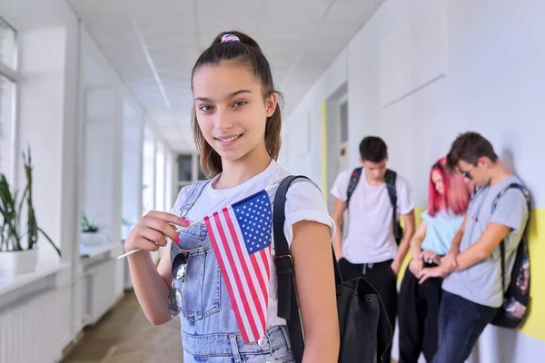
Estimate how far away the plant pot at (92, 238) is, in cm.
553.9
